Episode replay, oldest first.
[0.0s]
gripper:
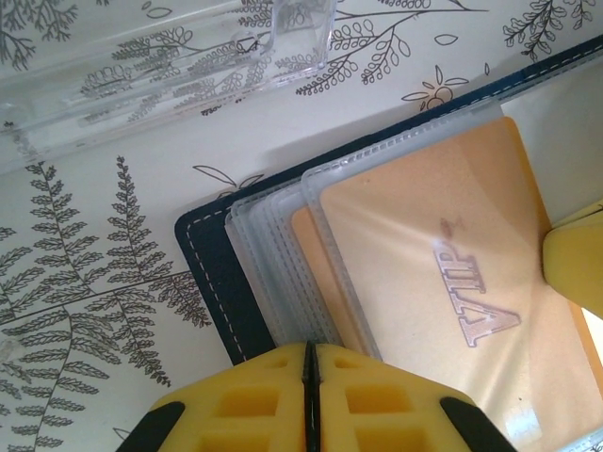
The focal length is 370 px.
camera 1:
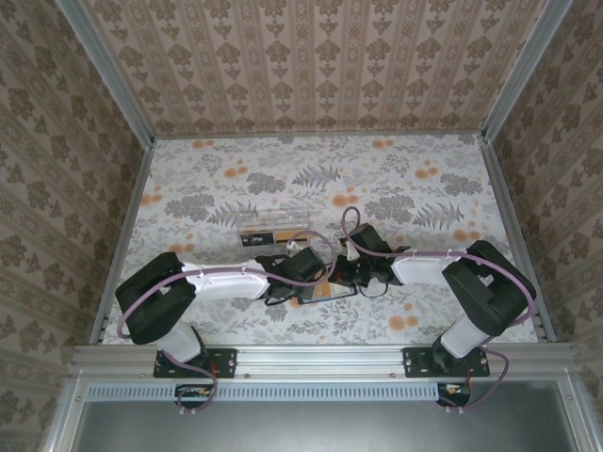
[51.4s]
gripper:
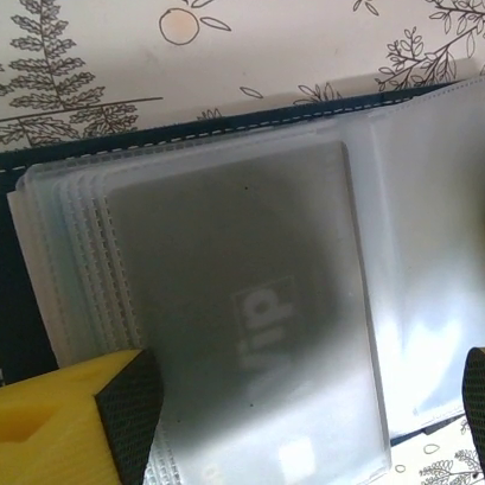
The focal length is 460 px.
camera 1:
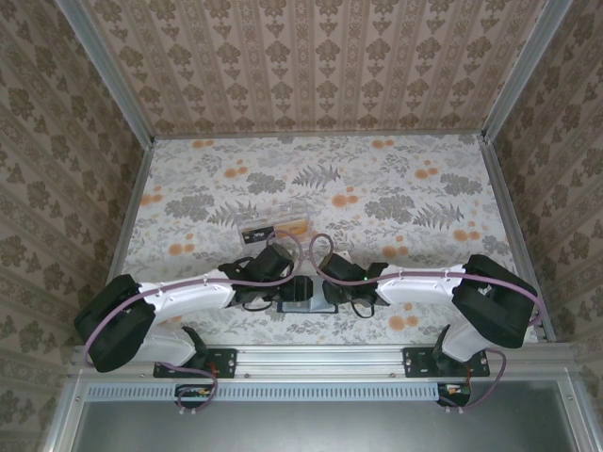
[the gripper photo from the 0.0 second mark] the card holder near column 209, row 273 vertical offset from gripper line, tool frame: Up 1.8 cm
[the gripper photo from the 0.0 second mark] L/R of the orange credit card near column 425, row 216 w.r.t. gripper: Right
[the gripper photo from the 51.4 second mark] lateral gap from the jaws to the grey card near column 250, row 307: Left 1.4 cm
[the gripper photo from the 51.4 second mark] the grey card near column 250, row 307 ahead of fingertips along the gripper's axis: 1.6 cm
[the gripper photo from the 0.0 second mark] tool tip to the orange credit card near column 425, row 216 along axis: 1.4 cm
